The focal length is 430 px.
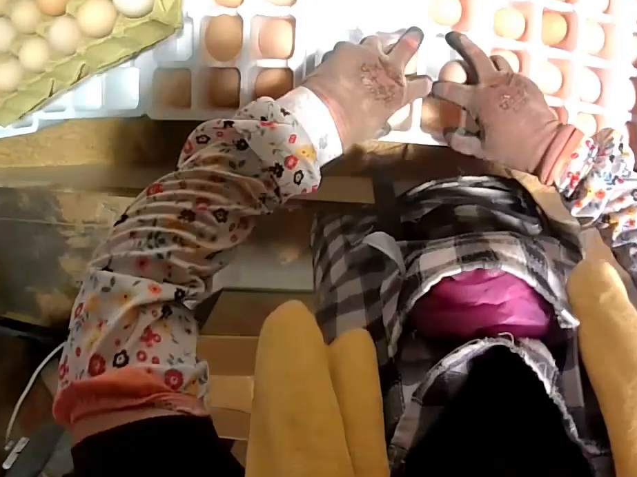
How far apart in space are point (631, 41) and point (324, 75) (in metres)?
0.388

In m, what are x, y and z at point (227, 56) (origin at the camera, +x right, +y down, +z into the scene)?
(-0.100, -0.191, 0.414)

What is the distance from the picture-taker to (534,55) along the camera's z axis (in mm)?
396

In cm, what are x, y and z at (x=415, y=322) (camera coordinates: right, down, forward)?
(6.1, 5.4, 26.2)

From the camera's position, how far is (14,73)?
1.125 ft

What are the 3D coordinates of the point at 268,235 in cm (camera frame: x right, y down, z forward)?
(-18.5, -1.1, 156.8)

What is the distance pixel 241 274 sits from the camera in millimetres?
1384

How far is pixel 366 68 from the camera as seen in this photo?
33.0 cm

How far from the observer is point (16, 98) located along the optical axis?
36.8 centimetres

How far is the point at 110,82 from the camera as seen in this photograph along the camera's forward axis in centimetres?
43.2

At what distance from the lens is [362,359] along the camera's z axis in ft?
0.742

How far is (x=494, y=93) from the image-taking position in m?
0.328

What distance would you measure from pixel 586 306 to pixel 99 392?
0.277 meters

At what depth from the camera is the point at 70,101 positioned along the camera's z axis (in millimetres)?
445

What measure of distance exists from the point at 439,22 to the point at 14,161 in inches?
29.45
